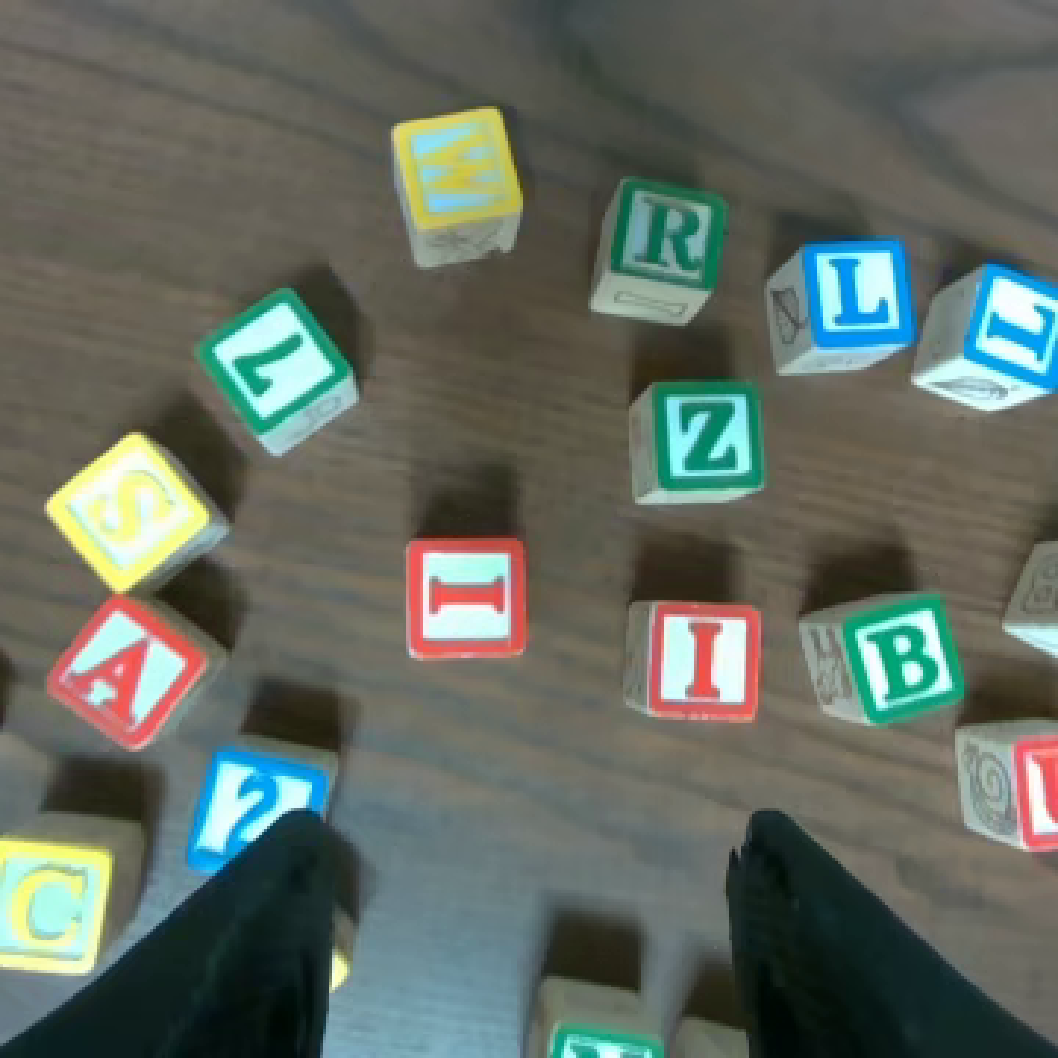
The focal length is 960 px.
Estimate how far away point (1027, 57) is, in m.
0.311
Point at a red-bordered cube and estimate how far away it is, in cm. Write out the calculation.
Pixel: (468, 621)
Endpoints: (407, 599), (524, 599)
Span in the image = 524 − 407 = 117 px
Actual span ≈ 3.0 cm
Depth = focal length × actual span / span in the image = 960 × 3.0 / 117 = 24.6 cm
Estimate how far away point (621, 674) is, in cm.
27.9
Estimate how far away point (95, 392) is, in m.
0.269
